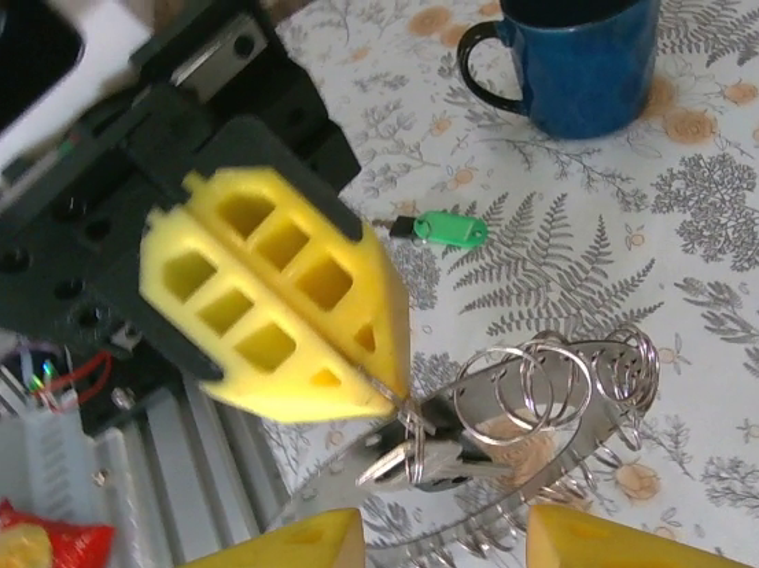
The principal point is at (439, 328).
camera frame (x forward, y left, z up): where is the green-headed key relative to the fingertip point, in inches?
(9.8, 0.0, 3.9)

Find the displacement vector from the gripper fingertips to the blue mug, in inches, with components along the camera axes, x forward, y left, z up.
(7.7, -3.0, 7.2)

